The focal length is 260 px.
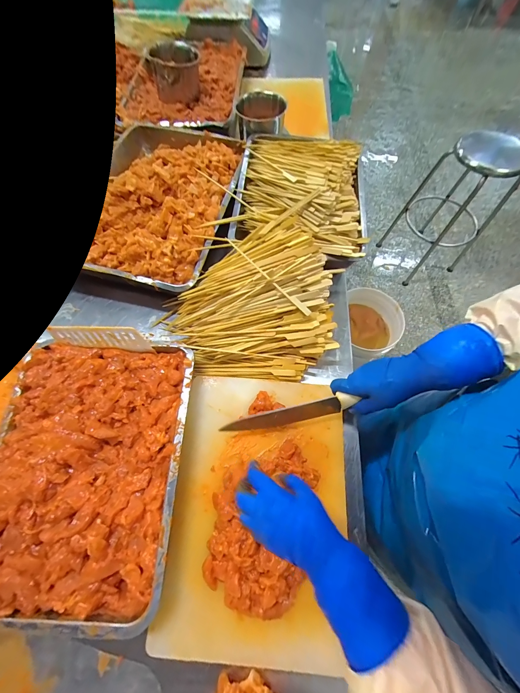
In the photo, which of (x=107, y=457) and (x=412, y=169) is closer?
(x=107, y=457)

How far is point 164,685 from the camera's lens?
0.345 m

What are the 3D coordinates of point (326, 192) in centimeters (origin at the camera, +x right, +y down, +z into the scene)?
(13.6, -31.6, 53.4)

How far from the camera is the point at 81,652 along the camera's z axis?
0.352m

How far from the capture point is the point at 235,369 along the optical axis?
0.492 metres

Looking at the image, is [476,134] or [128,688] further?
[476,134]

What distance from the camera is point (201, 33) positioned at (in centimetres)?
100.7

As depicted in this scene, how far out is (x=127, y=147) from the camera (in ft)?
2.345

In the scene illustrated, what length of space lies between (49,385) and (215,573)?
1.258 feet

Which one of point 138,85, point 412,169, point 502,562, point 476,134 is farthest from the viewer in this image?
point 412,169

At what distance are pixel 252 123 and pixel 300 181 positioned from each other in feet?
0.957

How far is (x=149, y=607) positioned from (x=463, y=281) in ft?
6.662

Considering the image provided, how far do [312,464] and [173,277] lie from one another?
42.9 centimetres

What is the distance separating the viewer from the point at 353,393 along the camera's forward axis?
39.6 cm

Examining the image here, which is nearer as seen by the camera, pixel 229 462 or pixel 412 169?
pixel 229 462

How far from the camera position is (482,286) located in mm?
1574

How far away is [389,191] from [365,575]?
243.0 cm

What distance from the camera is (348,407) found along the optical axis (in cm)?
41.3

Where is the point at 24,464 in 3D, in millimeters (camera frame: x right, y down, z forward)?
(-344, 172, 380)

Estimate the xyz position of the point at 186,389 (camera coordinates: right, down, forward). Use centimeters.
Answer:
(-12.2, 7.1, 42.8)

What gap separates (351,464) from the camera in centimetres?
43.8

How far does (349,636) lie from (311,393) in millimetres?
298

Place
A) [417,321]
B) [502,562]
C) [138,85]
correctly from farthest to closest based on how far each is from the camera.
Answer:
[417,321], [138,85], [502,562]
